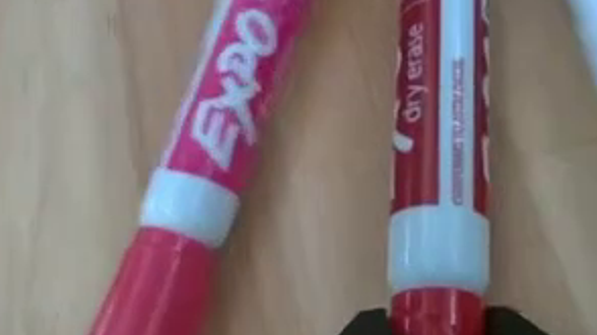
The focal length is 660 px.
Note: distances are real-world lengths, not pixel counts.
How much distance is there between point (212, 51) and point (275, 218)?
3.4 cm

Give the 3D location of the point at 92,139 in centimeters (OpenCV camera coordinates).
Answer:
(-4.3, -0.6, 14.5)

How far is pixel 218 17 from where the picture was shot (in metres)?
0.133

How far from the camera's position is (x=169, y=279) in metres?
0.113

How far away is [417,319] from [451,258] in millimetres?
11

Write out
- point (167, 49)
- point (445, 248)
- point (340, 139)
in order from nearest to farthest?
1. point (445, 248)
2. point (340, 139)
3. point (167, 49)

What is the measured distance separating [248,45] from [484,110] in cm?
4.6

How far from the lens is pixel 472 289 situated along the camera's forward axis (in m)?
0.095

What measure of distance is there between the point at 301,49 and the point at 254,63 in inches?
0.56

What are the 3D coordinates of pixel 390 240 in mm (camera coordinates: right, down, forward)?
(15, 12, 105)

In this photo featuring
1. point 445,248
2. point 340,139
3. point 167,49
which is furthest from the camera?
point 167,49

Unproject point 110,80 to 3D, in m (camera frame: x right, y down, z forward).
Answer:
(-0.040, -0.018, 0.150)

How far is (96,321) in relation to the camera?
114mm

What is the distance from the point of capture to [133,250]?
0.117 m

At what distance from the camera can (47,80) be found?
156 mm

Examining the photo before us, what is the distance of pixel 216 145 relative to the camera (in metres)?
0.121

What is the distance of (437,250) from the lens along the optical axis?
0.098 meters

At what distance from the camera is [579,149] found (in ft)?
0.360

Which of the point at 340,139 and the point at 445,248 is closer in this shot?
the point at 445,248

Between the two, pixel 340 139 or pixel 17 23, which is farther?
pixel 17 23

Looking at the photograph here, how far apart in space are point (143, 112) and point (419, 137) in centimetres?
6.4

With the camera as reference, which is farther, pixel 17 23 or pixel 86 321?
pixel 17 23

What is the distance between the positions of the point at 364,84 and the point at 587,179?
4.6 cm
